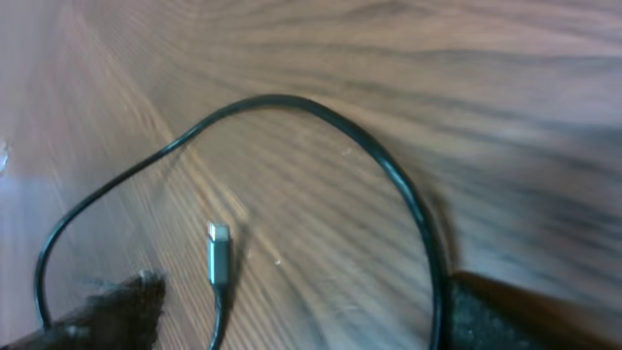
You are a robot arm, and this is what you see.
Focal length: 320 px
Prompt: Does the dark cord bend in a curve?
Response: Yes, it curves.

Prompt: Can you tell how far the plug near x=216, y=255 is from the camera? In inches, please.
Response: Maybe 6.3 inches.

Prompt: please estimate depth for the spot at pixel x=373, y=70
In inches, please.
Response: Around 5.2 inches.

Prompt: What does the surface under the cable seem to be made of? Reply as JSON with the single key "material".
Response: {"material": "wood"}

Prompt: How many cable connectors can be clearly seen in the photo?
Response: One cable connector can be clearly seen.

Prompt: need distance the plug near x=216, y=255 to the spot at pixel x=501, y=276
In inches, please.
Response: ~4.9 inches

